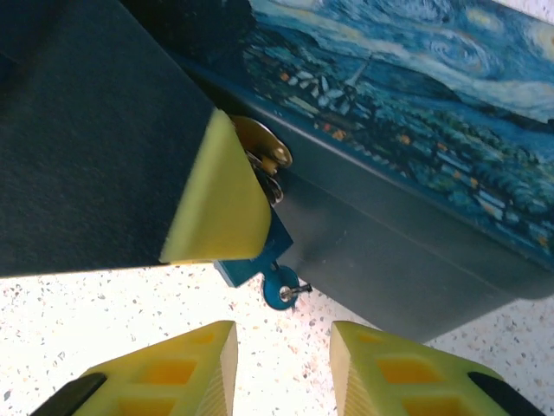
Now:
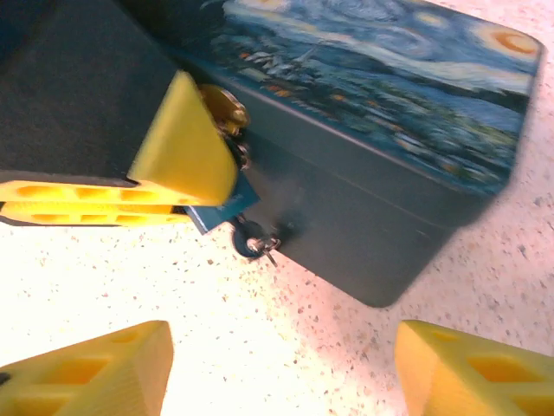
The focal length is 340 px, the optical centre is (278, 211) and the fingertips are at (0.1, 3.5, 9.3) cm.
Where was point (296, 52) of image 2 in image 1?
[344, 71]
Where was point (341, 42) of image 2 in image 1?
[392, 54]
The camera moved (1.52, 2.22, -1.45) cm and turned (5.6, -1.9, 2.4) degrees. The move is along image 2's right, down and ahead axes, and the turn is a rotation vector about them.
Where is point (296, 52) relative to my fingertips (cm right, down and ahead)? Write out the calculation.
Same point in image 1: (344, 71)
Lens distortion: small
Corrected for the turn = (344, 71) rotated by (-5.6, 1.9, -2.4) degrees = (348, 105)
Shift in y = 105 - 52 = 53 px
Pixels from centre = 105 - 211 = -106 px
Depth = (focal length · move down - pixels from centre · move ahead) / shift = (340 · 2.22 - (-106) · (-1.45)) / 53 = (754.8 - 153.7) / 53 = 601.1 / 53 = 11.3 cm
Right of the camera = (x - centre x) · depth / focal length = (296 - 278) · 11.3 / 340 = 0.6 cm
Down from the camera = (y - centre y) · depth / focal length = (52 - 211) · 11.3 / 340 = -5.3 cm
Offset = (right, down, depth) - fingertips = (0.6, -5.3, 11.3) - (0.1, 3.5, 9.3) = (0.5, -8.8, 2.0) cm
Would the fingertips close on that exact spot? no
